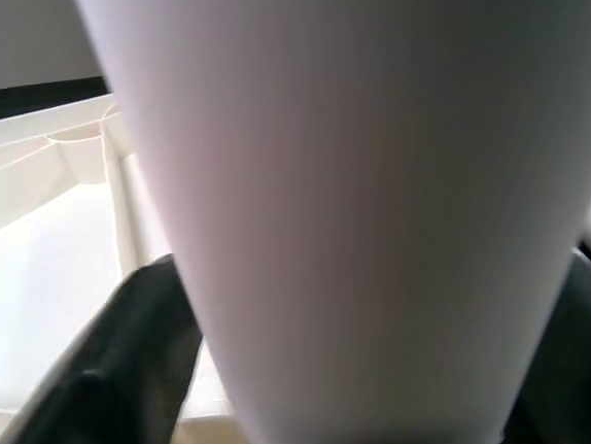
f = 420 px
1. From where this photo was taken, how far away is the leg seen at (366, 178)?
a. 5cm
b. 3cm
a
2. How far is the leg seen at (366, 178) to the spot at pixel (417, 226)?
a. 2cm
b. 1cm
b
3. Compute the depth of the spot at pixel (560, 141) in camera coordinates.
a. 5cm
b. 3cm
a
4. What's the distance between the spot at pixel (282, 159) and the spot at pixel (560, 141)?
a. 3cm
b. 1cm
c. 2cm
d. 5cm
a
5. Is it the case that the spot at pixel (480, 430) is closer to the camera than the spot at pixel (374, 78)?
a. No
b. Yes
a
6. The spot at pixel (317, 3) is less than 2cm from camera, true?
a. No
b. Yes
a
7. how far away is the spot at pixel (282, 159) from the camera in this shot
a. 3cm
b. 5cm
b
